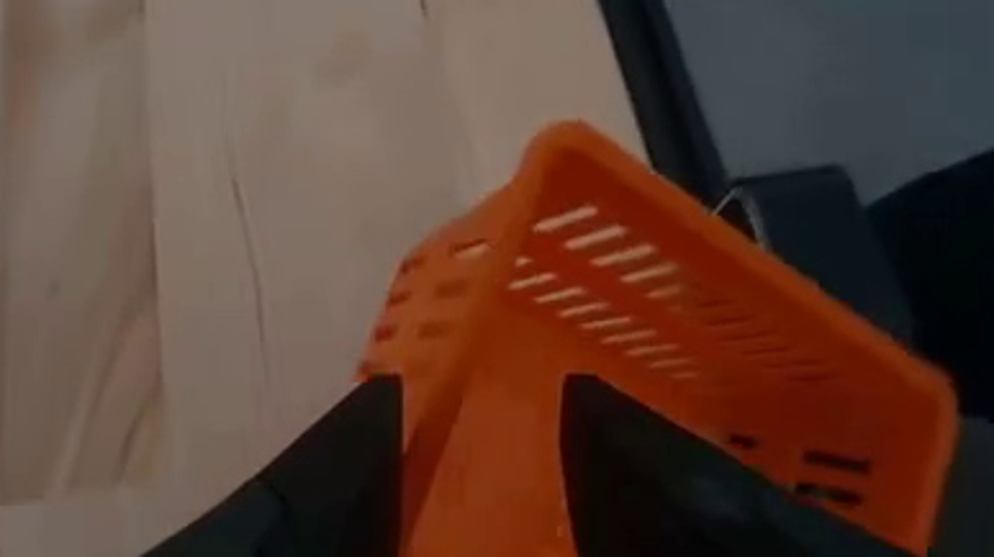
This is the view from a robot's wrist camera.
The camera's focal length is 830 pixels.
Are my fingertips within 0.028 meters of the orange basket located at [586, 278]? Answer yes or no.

no

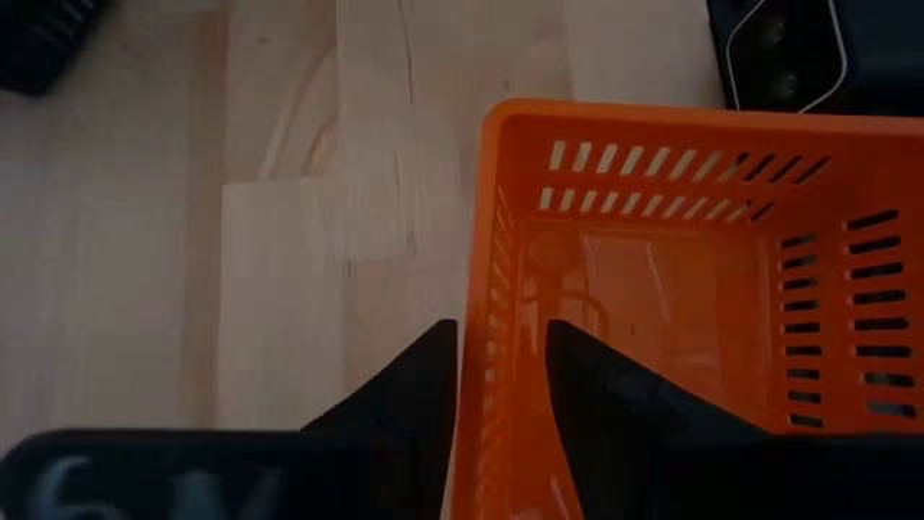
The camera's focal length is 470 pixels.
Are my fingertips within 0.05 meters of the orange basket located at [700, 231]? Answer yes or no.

no

